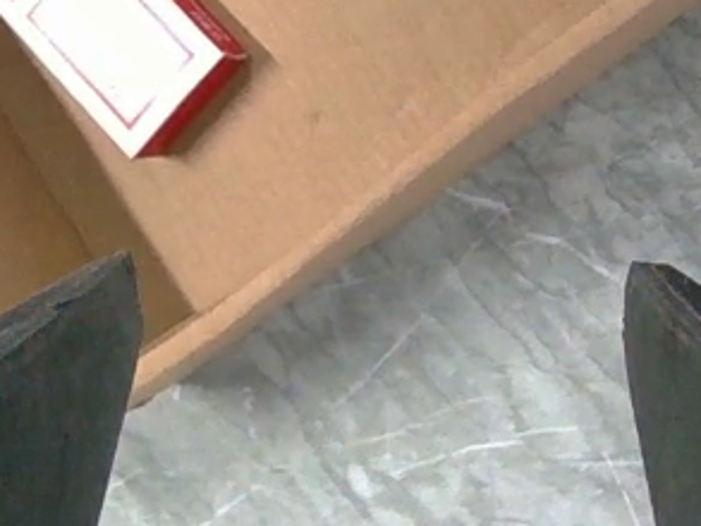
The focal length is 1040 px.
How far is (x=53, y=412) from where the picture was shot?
120 mm

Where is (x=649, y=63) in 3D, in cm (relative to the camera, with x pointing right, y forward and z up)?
(7.1, 23.8, 4.7)

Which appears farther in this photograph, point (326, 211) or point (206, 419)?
point (206, 419)

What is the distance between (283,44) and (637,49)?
0.09 meters

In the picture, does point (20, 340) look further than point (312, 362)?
No

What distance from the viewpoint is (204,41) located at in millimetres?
256

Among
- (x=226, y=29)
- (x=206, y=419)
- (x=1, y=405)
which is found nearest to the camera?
(x=1, y=405)

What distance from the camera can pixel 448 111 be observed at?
0.837ft

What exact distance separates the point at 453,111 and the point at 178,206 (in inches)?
3.15

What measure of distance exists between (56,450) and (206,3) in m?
0.18

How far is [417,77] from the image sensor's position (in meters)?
0.26

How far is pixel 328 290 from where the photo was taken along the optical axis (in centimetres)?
27.3

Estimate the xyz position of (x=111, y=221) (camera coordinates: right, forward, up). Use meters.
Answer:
(-0.065, 0.290, 0.012)

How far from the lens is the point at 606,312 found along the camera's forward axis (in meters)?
0.25

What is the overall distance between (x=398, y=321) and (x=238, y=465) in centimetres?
6.2

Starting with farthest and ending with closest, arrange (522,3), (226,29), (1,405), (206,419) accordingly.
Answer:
(206,419) > (226,29) > (522,3) > (1,405)

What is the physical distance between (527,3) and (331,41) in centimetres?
5.1

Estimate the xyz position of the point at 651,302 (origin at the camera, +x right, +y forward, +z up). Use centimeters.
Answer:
(3.8, 12.8, -0.5)

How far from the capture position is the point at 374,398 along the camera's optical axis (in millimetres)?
274

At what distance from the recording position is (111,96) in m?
0.27

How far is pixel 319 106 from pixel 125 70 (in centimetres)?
5.0

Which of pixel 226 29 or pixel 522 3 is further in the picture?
pixel 226 29

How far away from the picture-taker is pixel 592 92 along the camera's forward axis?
0.24 meters
